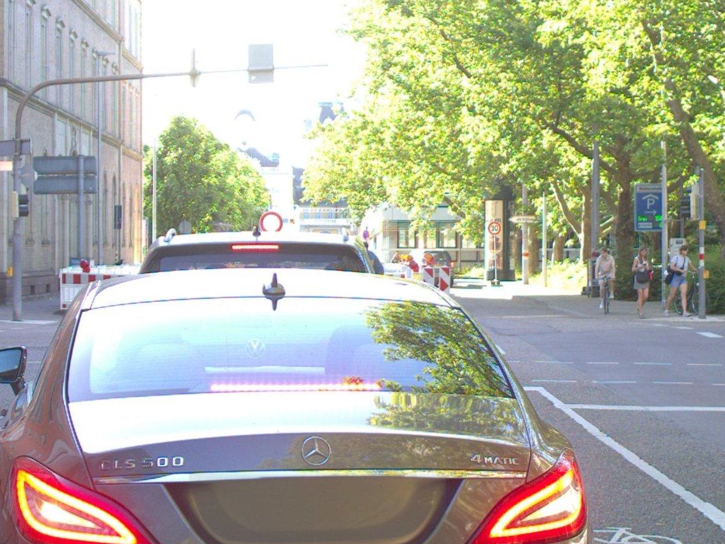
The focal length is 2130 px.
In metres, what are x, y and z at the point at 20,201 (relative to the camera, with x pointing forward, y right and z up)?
(56.71, -9.09, 1.85)

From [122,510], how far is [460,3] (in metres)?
66.1

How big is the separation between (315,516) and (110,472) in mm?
566

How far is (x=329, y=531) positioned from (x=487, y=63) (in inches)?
2640

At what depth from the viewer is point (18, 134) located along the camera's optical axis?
56.7m

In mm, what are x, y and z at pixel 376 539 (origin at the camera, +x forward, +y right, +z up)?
(5707, 38, -711)

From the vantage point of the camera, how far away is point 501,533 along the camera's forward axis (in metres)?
5.73

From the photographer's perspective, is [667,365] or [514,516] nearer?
[514,516]

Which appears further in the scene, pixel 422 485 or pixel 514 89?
pixel 514 89

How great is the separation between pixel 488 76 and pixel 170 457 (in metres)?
63.0

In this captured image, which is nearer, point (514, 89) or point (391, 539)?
point (391, 539)

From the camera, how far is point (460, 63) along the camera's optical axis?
249 feet

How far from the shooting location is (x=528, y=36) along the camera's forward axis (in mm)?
66778

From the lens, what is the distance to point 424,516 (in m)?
5.62

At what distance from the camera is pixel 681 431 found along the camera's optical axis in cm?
1843

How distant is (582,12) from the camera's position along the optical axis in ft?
183

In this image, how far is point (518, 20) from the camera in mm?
65644

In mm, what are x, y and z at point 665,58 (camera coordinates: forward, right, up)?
(52677, 7479, 5232)

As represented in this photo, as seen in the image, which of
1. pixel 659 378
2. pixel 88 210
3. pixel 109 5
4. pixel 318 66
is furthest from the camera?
pixel 109 5

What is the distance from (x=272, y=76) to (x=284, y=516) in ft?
140

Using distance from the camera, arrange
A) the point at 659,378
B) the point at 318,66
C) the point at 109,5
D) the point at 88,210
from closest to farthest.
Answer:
the point at 659,378
the point at 318,66
the point at 88,210
the point at 109,5

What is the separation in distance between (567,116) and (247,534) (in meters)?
70.8

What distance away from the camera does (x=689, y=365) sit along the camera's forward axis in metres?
28.2
